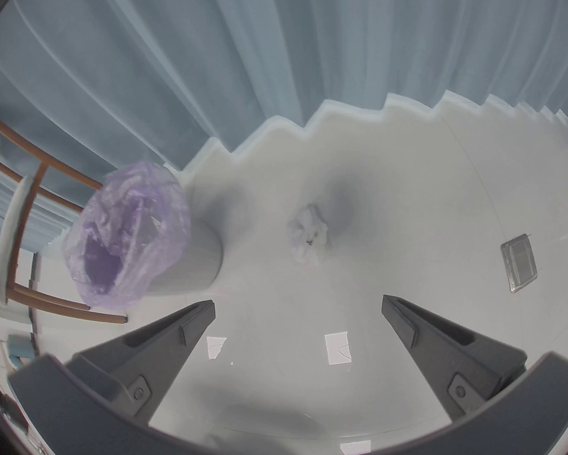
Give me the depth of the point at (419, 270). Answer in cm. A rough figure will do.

about 29 centimeters

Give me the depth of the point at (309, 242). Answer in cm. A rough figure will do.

about 35 centimeters

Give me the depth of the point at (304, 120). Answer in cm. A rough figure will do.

about 43 centimeters

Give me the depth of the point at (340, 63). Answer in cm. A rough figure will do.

about 32 centimeters

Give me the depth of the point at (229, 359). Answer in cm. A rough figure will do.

about 35 centimeters

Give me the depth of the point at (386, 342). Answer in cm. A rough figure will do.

about 27 centimeters

